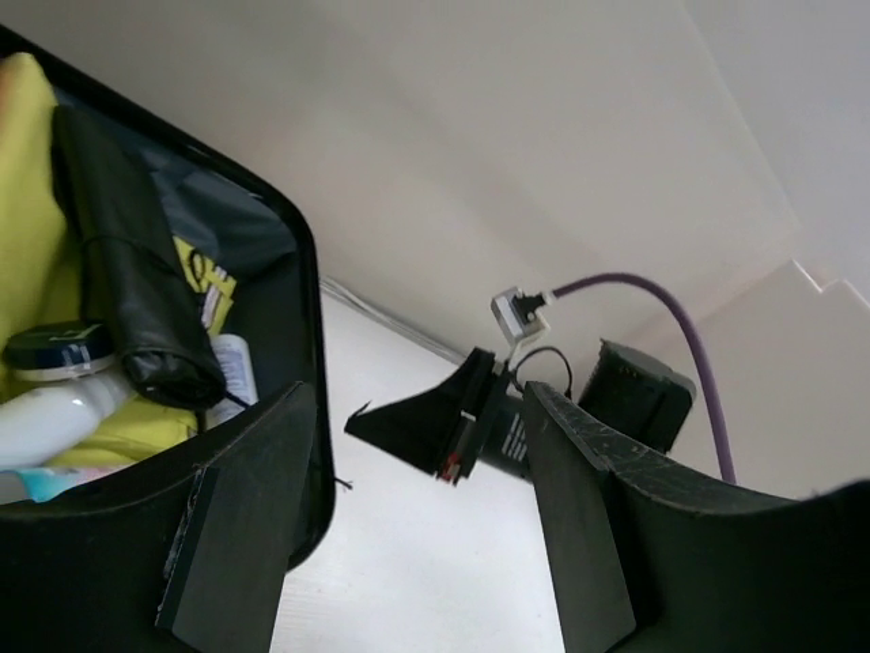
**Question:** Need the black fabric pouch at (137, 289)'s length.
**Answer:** Approx. 24.7 cm.

